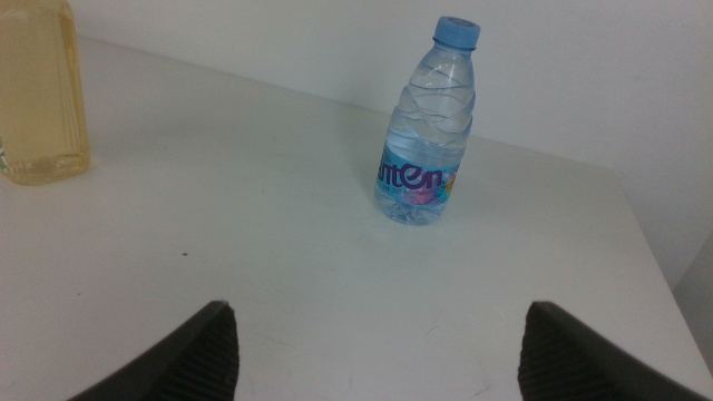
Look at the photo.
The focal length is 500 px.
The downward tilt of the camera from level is 32 deg.
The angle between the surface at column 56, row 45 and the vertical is 2 deg.
